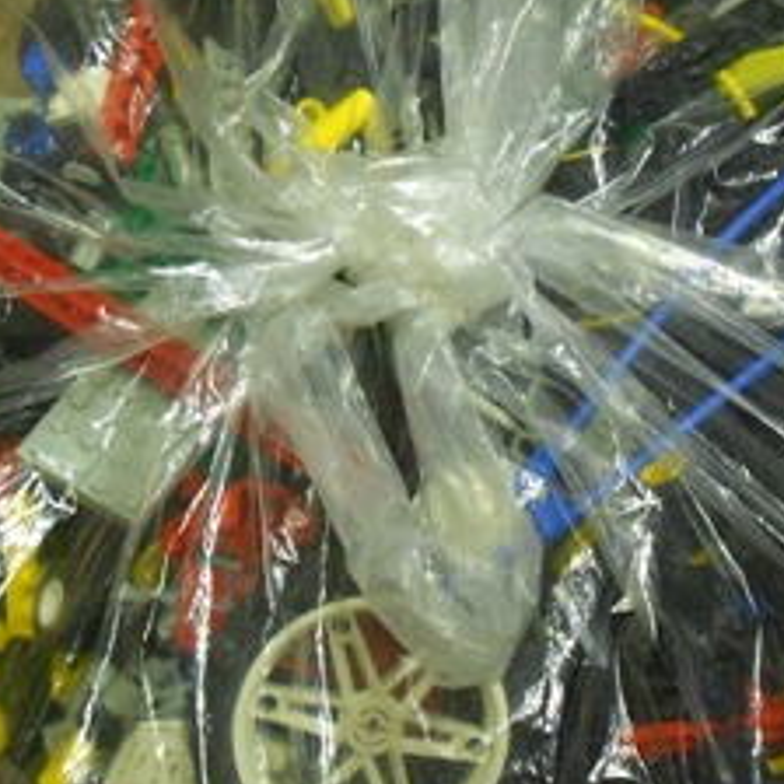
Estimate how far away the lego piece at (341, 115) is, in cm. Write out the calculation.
Edge pixels: (302, 127), (376, 112)
True span: about 1.9 cm
Span in the image = sqrt((376 - 302)^2 + (127 - 112)^2) = 76 px
Focal length: about 1180 px
Distance = focal length * true span / span in the image = 1180 * 1.9 / 76 = 29.5 cm
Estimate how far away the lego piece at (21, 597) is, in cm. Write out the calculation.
Edge pixels: (28, 558), (17, 640)
True span: about 1.9 cm
Span in the image = sqrt((28 - 17)^2 + (640 - 558)^2) = 83 px
Distance = focal length * true span / span in the image = 1180 * 1.9 / 83 = 27.0 cm
